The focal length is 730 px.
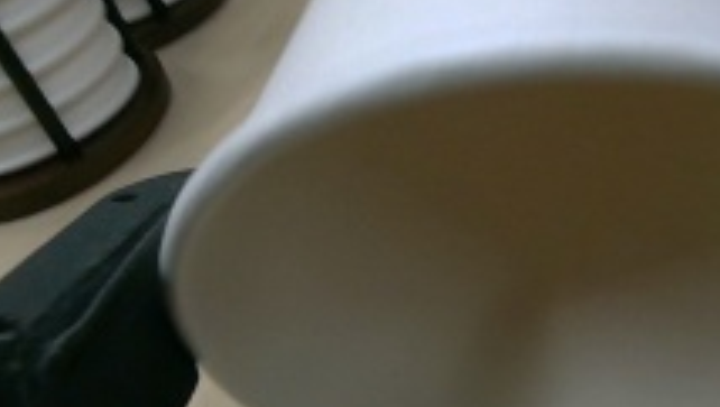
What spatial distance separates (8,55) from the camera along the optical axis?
25.7 centimetres

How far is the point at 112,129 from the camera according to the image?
293mm

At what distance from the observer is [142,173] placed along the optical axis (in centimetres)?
28.9

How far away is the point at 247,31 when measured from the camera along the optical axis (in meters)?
0.351

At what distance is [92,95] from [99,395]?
23.4cm

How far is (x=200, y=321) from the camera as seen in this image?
79 millimetres

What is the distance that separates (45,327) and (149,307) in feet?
0.040

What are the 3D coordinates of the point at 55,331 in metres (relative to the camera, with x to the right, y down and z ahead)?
(-0.026, 0.011, 0.070)

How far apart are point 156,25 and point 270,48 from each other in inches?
2.31

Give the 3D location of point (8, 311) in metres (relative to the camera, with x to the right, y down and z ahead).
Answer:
(-0.031, 0.009, 0.072)

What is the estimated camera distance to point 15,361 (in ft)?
0.220

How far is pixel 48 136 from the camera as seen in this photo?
0.279 m

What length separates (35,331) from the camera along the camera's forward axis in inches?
2.70

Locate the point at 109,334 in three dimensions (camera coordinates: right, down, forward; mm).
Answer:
(-23, 12, 75)

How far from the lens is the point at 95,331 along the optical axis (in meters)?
0.073
